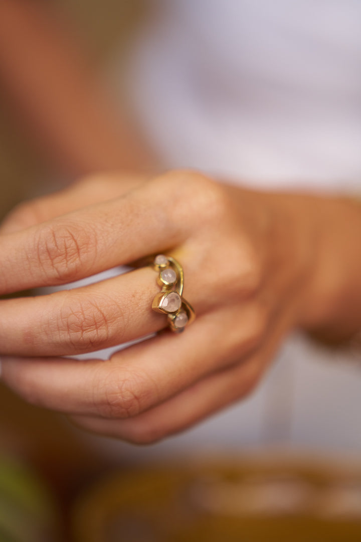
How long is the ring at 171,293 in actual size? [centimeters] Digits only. 2.1
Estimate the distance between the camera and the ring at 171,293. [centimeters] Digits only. 17.5
